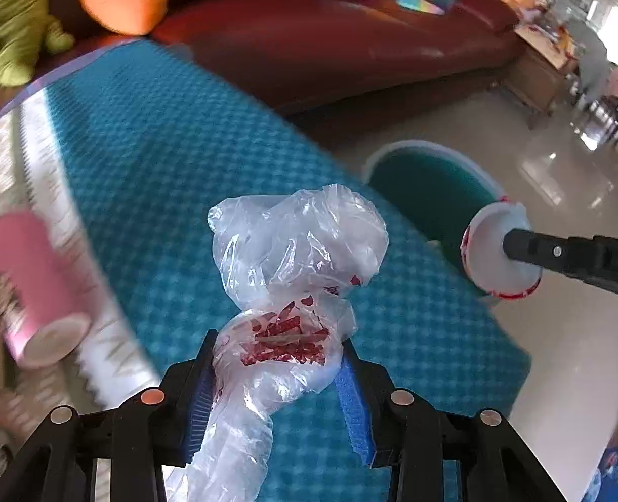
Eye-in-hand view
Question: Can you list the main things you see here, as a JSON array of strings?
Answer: ["crumpled clear plastic bag with red bits", "black gripper fingers", "blue checked cloth", "pink cylindrical object", "dark red sofa", "green bin-like container", "round white object with red edges", "green plush-like object", "orange object", "shiny tiled floor"]

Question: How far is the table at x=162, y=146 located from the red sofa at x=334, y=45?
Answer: 51.5cm.

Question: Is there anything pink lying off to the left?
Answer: Yes, a pink cylindrical object is lying on the left side.

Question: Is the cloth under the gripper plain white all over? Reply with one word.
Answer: No

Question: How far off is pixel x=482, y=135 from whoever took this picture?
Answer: 123.6cm.

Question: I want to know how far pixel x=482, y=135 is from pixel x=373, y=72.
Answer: 91.6cm.

